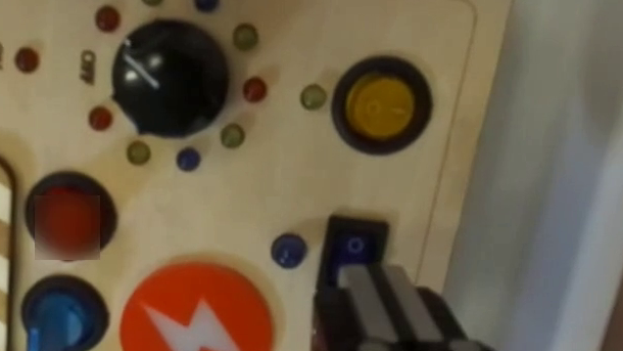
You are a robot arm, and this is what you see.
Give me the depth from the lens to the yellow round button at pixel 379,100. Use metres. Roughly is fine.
Around 0.17 m.
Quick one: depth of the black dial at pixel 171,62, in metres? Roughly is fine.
Around 0.16 m.
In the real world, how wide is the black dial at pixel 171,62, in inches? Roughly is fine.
Around 1 in.
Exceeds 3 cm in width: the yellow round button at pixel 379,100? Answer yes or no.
No.
